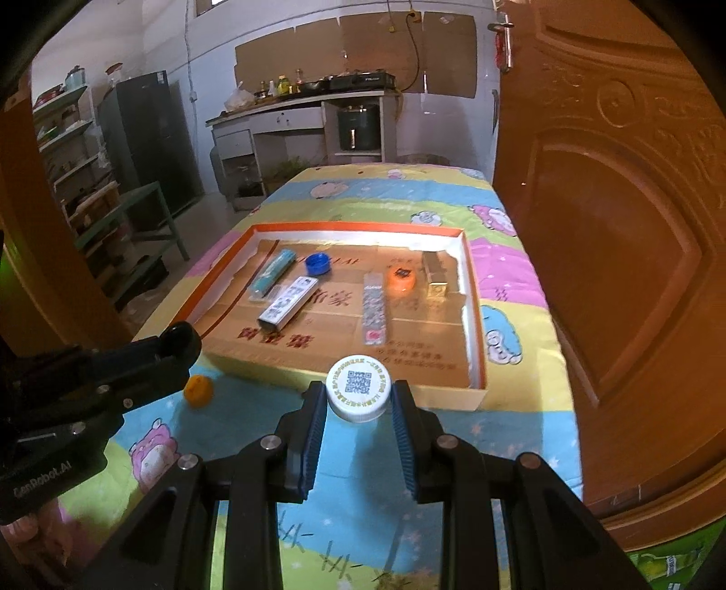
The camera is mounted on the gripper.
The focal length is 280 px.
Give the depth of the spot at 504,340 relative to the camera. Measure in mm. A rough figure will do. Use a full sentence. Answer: The camera's distance to the spot at 504,340 comes out to 240 millimeters.
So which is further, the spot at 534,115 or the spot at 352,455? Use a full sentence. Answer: Seen from the camera, of the spot at 534,115 and the spot at 352,455 the further one is the spot at 534,115.
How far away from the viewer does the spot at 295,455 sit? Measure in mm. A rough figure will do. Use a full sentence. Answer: From the lens, the spot at 295,455 is about 75 millimeters away.
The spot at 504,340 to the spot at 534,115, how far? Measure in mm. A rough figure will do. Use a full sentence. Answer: The Euclidean distance from the spot at 504,340 to the spot at 534,115 measures 575 millimeters.
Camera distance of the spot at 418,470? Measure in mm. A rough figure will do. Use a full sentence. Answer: In camera coordinates, the spot at 418,470 has a depth of 71 millimeters.
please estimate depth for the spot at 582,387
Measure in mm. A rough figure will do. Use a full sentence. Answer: The spot at 582,387 appears at a camera distance of 425 millimeters.
